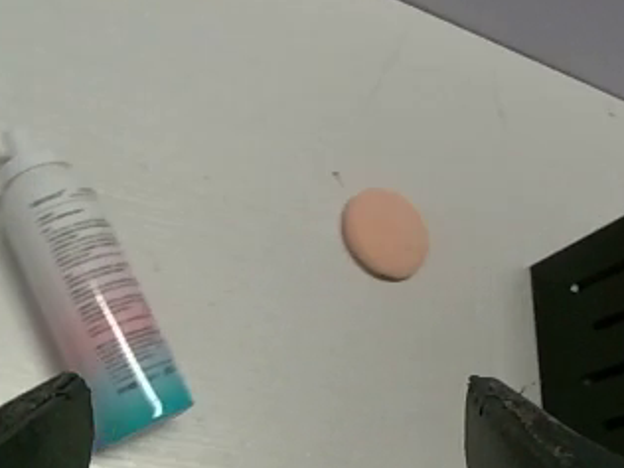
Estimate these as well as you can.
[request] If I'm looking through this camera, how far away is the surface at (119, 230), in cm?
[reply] approx. 40.5 cm
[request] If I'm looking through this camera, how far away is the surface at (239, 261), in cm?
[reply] approx. 43.3 cm
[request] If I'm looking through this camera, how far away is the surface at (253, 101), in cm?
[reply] approx. 48.5 cm
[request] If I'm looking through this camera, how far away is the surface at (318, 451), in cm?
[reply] approx. 40.7 cm
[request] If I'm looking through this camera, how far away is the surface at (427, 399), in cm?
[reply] approx. 45.5 cm
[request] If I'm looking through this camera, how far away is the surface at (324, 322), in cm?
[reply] approx. 44.3 cm
